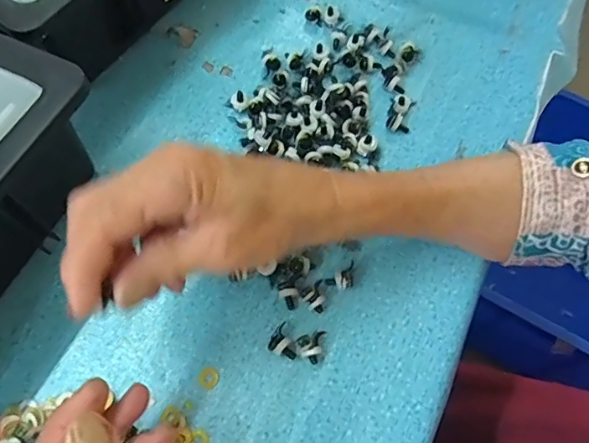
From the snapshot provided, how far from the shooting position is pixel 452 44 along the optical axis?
39.3 centimetres

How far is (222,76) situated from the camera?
384 millimetres

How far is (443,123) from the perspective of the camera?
369 millimetres

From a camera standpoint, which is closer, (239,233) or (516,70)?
(239,233)

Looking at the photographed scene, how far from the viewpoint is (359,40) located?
385mm

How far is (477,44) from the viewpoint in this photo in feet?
1.289

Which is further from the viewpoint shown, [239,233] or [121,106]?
[121,106]

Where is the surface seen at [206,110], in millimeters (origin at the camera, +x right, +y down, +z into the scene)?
(-67, -85, 370)

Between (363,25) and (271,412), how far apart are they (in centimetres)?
30.4

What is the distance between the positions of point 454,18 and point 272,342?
0.305 metres

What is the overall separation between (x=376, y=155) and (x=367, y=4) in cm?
14.9

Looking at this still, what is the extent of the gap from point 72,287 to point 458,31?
1.148 feet

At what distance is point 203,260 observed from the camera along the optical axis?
22.4 cm

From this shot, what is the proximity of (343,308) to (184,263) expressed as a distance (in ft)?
0.399

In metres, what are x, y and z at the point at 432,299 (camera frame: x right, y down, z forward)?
(0.088, 0.050, 0.310)

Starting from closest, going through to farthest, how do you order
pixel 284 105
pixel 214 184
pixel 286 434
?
pixel 214 184
pixel 286 434
pixel 284 105

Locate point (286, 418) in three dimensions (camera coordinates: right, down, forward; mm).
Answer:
(-4, 113, 281)

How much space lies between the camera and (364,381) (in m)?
0.290

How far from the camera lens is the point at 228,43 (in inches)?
15.67

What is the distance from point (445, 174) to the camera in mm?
284

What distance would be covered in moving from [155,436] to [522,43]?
1.289ft

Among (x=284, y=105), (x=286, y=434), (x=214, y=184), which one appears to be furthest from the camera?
(x=284, y=105)
